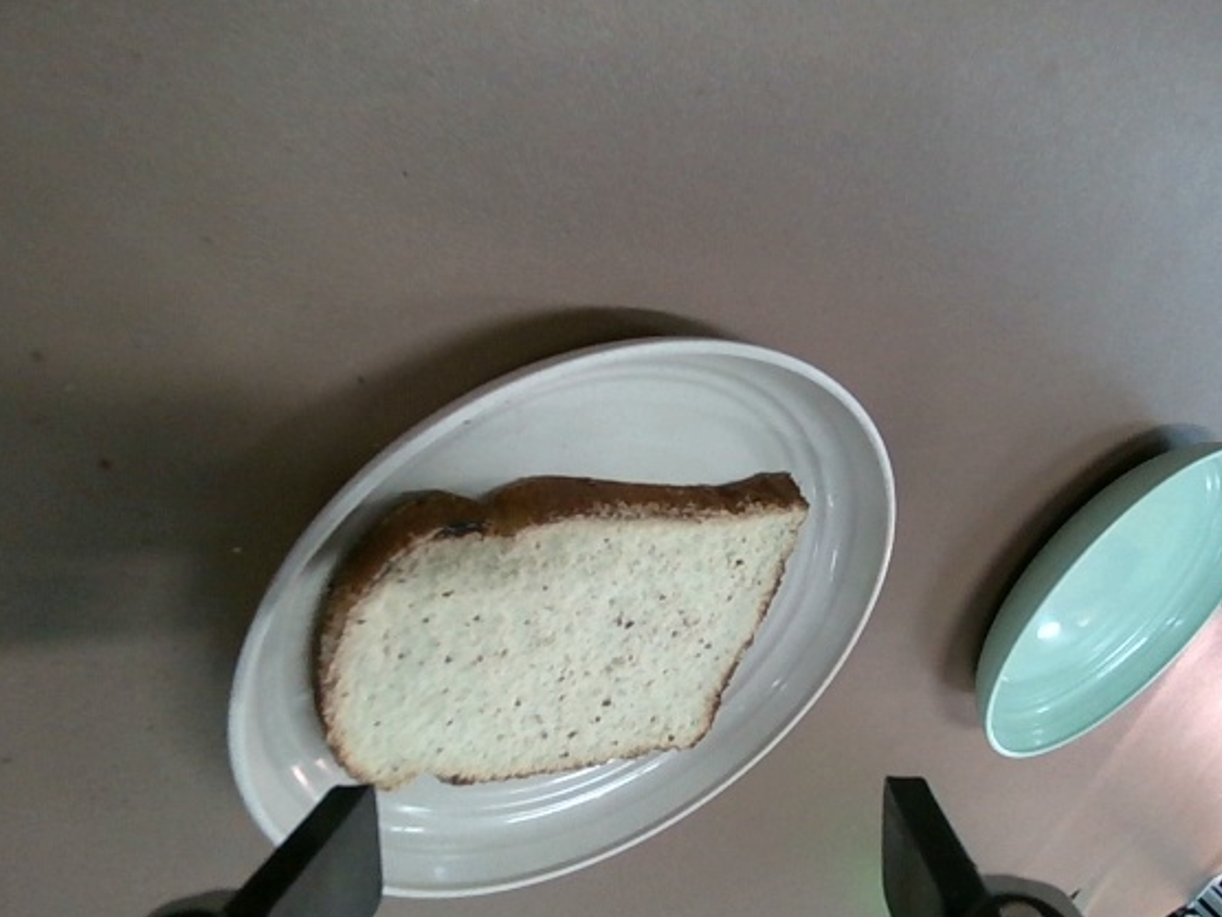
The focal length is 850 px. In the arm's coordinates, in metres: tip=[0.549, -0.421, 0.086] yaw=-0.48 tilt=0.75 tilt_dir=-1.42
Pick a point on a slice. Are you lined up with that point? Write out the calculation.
Slice: pixel (554, 623)
Spot straight below the gripper: (502, 560)
Error right in the picture ≈ 0.010 m
Error up in the picture ≈ -0.028 m
Picture right, in the arm's axes = (cos(yaw), sin(yaw)) = (cos(-0.48), sin(-0.48)) = (0.887, -0.462)
Picture up, in the arm's axes = (-sin(yaw), cos(yaw)) = (0.462, 0.887)
Move = error right · picture right + error up · picture up = 0.010 · (0.887, -0.462) + (-0.028) · (0.462, 0.887) = (-0.004, -0.029) m
Target = tip + move = (0.549, -0.421) + (-0.004, -0.029) = (0.545, -0.450) m
Length of the move = √((-0.004)² + (-0.029)²) = 0.029 m
Lined up (within 0.02 m)? 0.029 ≥ 0.02, so no
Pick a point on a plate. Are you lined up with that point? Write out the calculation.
Plate: pixel (1126, 583)
Spot straight below the gripper: (502, 560)
Error right in the picture ≈ 0.331 m
Error up in the picture ≈ -0.188 m
Picture right, in the arm's axes = (cos(yaw), sin(yaw)) = (cos(-0.48), sin(-0.48)) = (0.887, -0.462)
Picture up, in the arm's axes = (-sin(yaw), cos(yaw)) = (0.462, 0.887)
Move = error right · picture right + error up · picture up = 0.331 · (0.887, -0.462) + (-0.188) · (0.462, 0.887) = (0.207, -0.320) m
Target = tip + move = (0.549, -0.421) + (0.207, -0.320) = (0.756, -0.741) m
Length of the move = √(0.207² + (-0.320)²) = 0.381 m
Lined up (within 0.02 m)? 0.381 ≥ 0.02, so no
